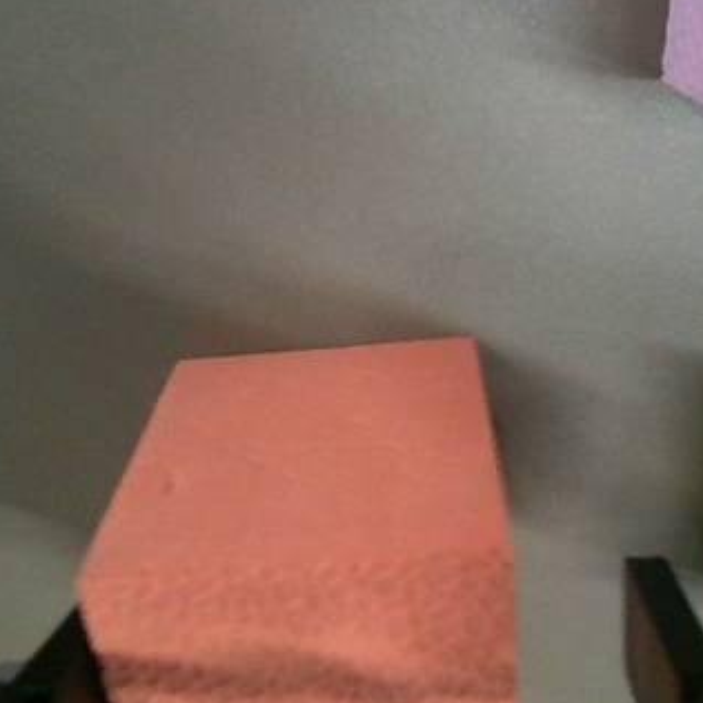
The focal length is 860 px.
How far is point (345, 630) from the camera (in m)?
0.115
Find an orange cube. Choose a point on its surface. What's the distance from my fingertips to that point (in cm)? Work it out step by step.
Where the fingertips would meet: at (391, 577), depth ≈ 16.4 cm
Orange cube: at (314, 552), depth ≈ 11.4 cm
Ahead = object depth − fingertip depth = 11.4 − 16.4 = -5.0 cm
Right of the fingertips ≈ -0.7 cm
Down from the fingertips ≈ -2.2 cm
Total distance = √(ahead² + right² + down²) = √((-5.0)² + (-0.7)² + (-2.2)²) = 5.5 cm
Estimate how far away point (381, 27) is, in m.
0.147
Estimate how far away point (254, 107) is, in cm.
15.1
